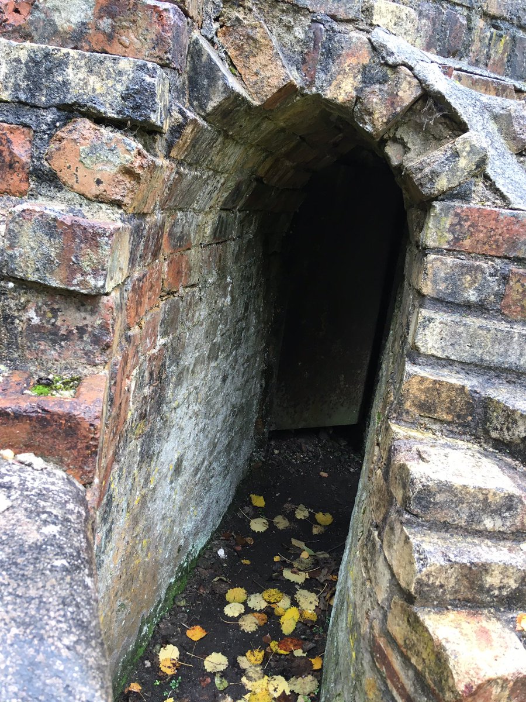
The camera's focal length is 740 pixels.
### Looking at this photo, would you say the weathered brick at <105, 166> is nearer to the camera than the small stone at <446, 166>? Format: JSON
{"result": true}

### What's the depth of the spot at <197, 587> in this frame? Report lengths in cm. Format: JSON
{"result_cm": 154.3}

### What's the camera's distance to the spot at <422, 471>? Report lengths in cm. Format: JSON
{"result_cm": 95.4}

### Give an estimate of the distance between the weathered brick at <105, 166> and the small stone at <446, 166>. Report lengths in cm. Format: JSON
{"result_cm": 48.1}

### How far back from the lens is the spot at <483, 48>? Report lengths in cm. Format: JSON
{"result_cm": 119.3}

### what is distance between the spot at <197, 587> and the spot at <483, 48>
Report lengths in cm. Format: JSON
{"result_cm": 115.2}

